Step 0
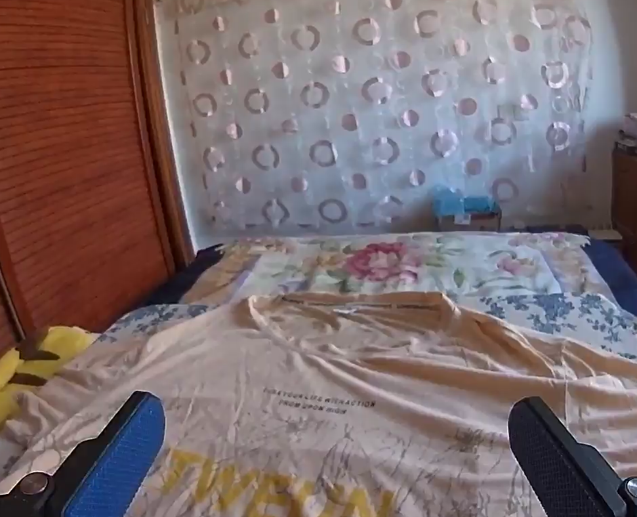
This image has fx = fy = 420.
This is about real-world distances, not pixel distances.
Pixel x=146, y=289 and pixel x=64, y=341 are 0.67 metres apart.
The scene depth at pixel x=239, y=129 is 2.24 metres.
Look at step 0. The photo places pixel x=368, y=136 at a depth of 2.11 metres.
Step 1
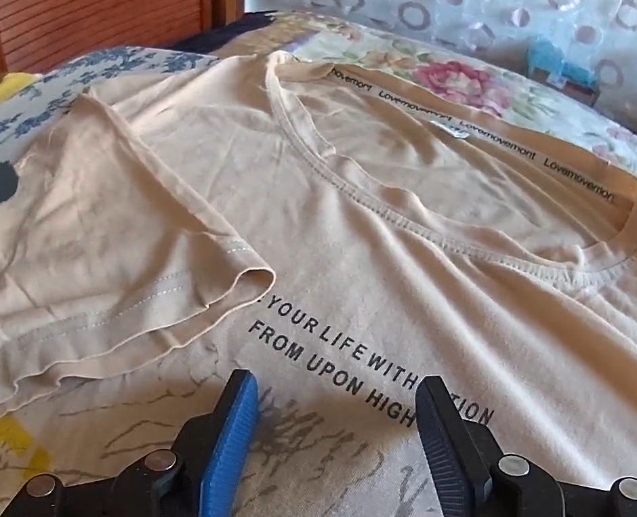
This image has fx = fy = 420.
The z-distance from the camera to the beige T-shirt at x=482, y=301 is 0.15 metres.
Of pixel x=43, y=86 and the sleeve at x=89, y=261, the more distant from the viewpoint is pixel x=43, y=86.
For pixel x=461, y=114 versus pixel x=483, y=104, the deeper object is pixel x=483, y=104.
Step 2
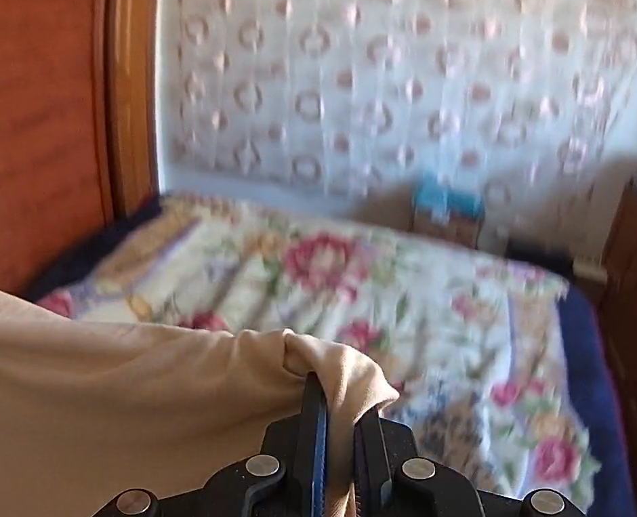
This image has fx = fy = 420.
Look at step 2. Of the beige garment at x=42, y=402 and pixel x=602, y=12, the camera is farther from pixel x=602, y=12.
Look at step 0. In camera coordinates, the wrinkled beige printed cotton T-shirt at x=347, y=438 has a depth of 0.31 metres.
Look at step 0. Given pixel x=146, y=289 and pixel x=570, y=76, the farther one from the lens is pixel x=570, y=76.
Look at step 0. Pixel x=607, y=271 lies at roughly 1.06 metres from the camera.
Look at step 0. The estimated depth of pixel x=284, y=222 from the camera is 2.38 metres.
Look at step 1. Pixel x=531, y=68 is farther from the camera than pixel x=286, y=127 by 1.22 metres.
